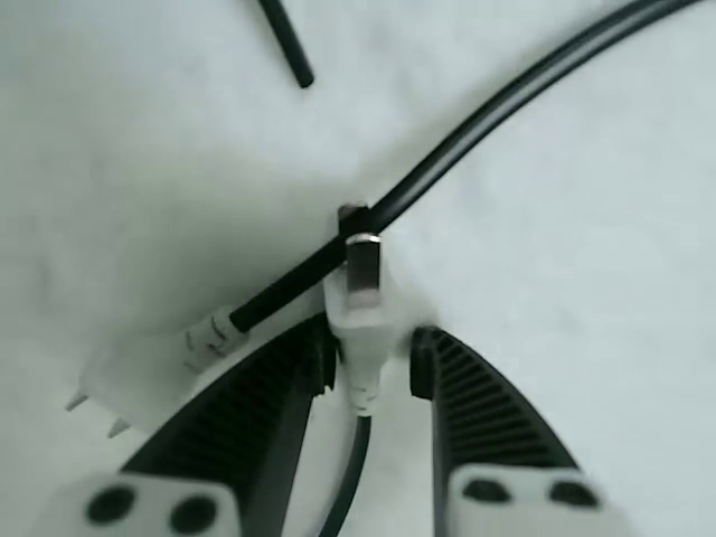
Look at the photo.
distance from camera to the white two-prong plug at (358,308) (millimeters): 111
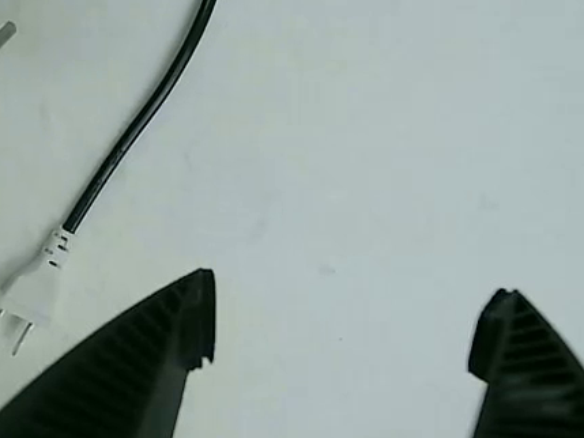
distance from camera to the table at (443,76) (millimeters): 299
